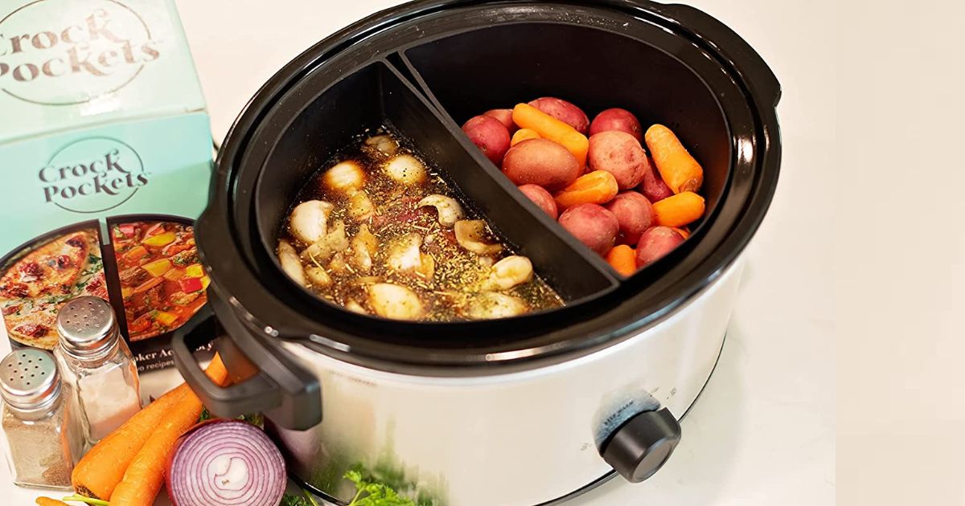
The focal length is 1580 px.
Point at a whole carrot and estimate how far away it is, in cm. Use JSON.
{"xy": [130, 442], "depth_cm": 102.5}
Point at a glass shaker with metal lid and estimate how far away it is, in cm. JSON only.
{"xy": [96, 365], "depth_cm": 100.3}
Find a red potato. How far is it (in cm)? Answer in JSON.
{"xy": [540, 164], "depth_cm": 105.4}
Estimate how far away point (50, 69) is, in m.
0.937
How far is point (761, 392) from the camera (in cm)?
110.7
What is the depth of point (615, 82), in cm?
113.3
